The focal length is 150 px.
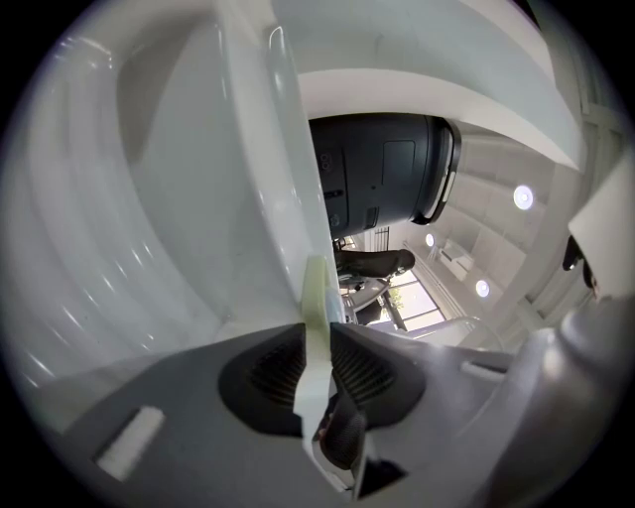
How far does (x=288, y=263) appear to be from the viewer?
103 millimetres

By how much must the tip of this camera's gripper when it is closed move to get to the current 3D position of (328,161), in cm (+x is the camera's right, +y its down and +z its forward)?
(1.9, -33.0, 29.8)

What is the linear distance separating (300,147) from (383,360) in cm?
17.0

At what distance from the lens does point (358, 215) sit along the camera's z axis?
0.57 metres

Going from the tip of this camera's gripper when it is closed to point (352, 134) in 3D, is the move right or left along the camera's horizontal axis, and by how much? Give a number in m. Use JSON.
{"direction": "right", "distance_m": 0.086}

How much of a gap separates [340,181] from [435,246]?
6210 millimetres

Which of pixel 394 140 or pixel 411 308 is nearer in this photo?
pixel 394 140

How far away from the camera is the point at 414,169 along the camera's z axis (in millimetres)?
440

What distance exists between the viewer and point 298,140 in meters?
0.12

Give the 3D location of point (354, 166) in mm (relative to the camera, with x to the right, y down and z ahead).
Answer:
(109, -273, 424)

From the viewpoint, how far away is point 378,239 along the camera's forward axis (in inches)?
233.63

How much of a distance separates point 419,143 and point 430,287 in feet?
19.73

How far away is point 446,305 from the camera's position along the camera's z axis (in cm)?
404.1

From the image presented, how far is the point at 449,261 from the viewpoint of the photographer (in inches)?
158.05

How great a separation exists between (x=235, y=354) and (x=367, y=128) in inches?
20.87

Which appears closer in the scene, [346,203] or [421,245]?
[346,203]

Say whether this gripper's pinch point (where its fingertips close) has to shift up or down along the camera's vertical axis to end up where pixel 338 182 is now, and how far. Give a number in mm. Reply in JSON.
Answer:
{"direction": "up", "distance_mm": 285}

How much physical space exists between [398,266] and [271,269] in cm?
113.1

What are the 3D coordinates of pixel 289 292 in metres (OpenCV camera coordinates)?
(-0.021, 0.027, 0.101)

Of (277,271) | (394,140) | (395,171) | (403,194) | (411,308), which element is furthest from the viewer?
(411,308)

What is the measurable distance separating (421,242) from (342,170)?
6.91m

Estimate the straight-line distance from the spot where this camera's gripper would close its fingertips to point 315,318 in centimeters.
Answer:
1.5

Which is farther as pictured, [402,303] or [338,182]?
[402,303]

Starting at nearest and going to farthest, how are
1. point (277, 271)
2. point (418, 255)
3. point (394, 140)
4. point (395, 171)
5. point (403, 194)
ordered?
point (277, 271)
point (394, 140)
point (395, 171)
point (403, 194)
point (418, 255)

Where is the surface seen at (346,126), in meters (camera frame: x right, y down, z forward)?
(0.075, -0.355, 0.342)

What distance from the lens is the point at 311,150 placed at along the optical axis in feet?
0.42

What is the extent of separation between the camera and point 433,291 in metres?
4.62
